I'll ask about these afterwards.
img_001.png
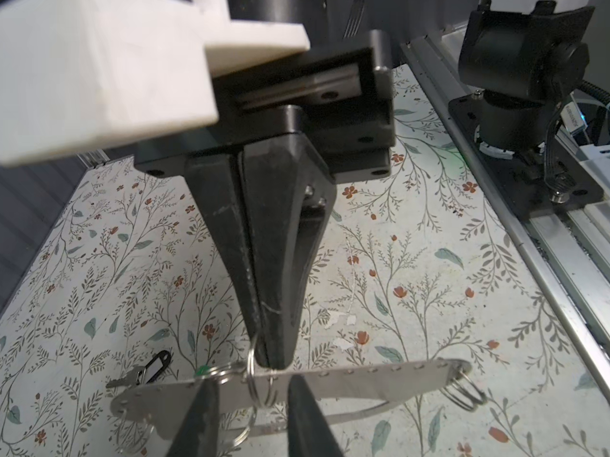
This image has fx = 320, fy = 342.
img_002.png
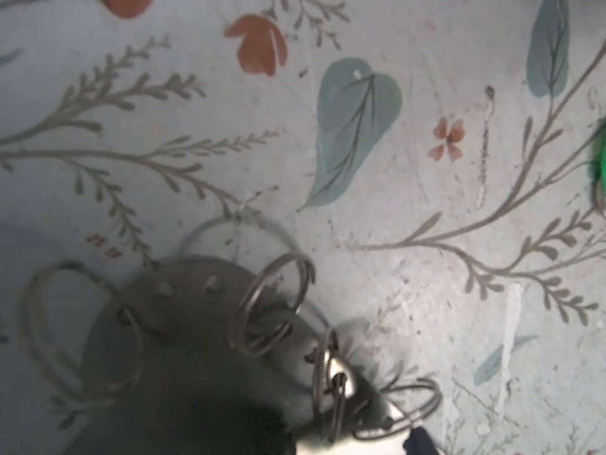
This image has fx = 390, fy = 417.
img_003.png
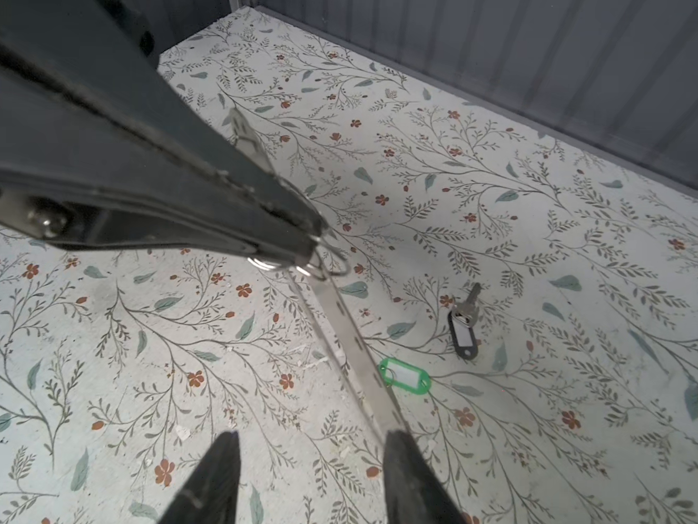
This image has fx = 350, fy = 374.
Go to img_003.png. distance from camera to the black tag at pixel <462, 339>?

367 millimetres

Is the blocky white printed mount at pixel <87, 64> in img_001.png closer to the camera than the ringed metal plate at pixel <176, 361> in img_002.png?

yes

